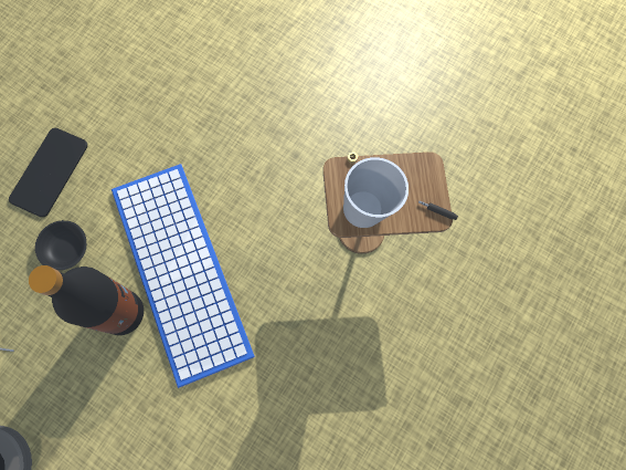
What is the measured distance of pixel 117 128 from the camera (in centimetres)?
87.2

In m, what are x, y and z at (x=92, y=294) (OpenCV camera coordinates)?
(-0.272, 0.074, 0.580)

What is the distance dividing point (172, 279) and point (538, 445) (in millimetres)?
627

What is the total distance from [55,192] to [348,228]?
52.4 cm

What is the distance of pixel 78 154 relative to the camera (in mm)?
844

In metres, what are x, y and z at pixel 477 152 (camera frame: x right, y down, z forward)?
(0.292, -0.149, 0.925)

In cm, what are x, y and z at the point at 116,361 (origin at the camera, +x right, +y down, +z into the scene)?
(-31.8, 20.4, 76.4)

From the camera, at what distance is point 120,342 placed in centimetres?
77.3

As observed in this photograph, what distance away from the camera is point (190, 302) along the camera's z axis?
31.02 inches

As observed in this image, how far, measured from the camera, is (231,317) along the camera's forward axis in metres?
0.785

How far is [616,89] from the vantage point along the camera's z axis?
98.7 centimetres

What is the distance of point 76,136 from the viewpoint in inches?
33.60

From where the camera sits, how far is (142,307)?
0.785 meters

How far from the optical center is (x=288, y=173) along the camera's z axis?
0.880 metres

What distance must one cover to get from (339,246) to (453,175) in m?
0.244
